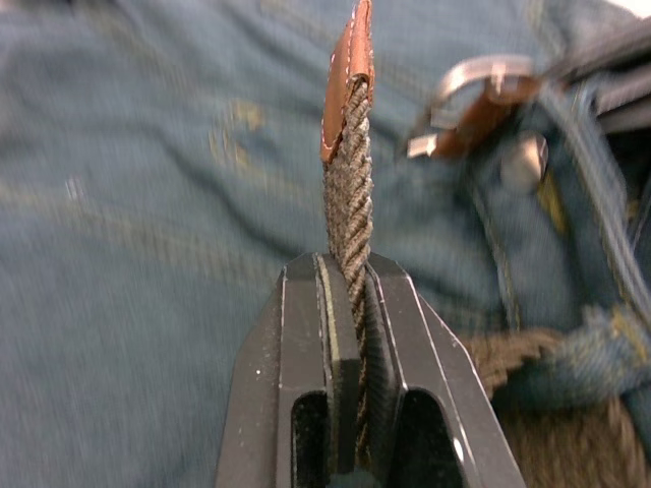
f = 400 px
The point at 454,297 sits 14.0 cm from the camera.
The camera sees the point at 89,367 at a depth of 13.1 cm.
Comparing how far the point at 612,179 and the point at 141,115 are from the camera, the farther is the point at 141,115.
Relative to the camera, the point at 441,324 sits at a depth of 6.7 cm.
